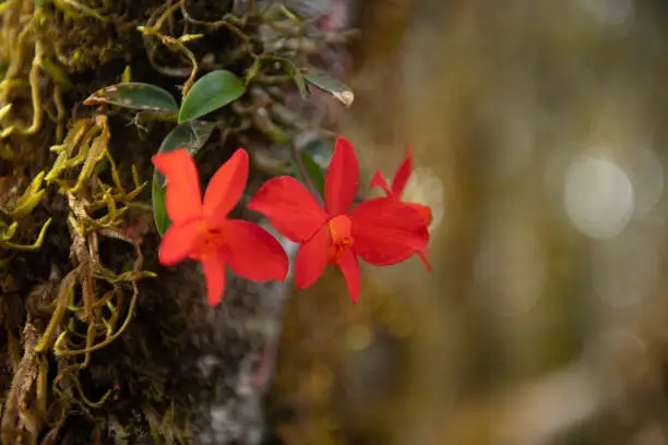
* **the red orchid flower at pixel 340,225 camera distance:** 216 millimeters.
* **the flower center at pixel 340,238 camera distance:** 215 millimeters.
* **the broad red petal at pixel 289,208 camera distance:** 213 millimeters.
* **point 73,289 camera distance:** 232 millimeters.
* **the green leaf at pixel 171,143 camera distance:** 227 millimeters.
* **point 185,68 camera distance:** 243 millimeters.
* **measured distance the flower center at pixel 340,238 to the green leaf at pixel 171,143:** 58 millimeters.
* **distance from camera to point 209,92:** 227 millimeters.
